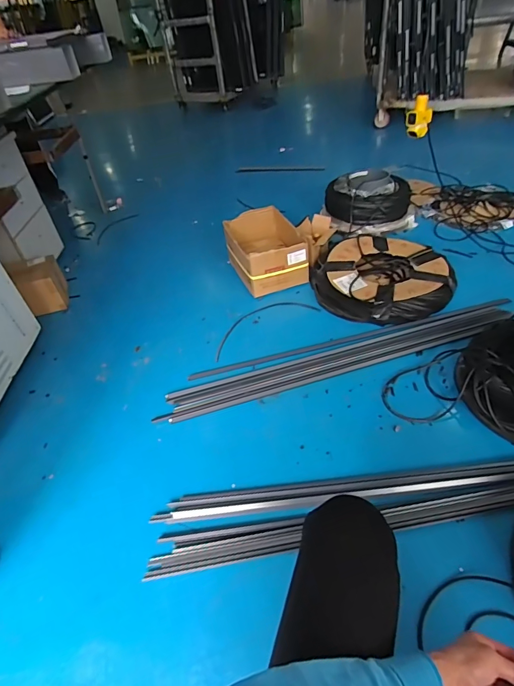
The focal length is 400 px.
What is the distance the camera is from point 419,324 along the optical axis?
4.639ft

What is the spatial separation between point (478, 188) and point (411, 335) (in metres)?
1.13

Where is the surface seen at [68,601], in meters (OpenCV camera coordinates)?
(-0.415, 0.569, 0.886)

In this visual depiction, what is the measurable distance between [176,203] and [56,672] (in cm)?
225.0

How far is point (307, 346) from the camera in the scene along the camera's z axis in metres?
1.43

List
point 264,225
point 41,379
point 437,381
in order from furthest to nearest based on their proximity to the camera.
point 264,225, point 41,379, point 437,381

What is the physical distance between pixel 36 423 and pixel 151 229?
4.442 feet

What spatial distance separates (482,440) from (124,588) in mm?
977

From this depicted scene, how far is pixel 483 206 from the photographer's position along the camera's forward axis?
1.91m

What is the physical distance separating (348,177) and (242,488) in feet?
5.27

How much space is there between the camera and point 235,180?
2608 millimetres

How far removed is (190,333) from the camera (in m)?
1.54

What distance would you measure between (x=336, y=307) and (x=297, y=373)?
1.011 ft

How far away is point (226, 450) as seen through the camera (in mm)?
1148

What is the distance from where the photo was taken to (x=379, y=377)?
1297 millimetres

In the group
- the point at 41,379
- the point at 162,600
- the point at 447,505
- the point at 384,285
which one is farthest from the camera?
the point at 384,285

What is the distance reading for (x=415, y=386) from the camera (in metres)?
1.25

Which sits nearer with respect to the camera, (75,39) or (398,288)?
(398,288)

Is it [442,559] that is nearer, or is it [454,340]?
[442,559]

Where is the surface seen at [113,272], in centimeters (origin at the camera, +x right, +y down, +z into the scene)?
(-71.1, -34.9, 199.2)

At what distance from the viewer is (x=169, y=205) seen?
96.33 inches

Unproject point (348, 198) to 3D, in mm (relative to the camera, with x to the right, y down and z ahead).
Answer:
(434, -683, 1907)

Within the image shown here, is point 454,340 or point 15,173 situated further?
point 15,173
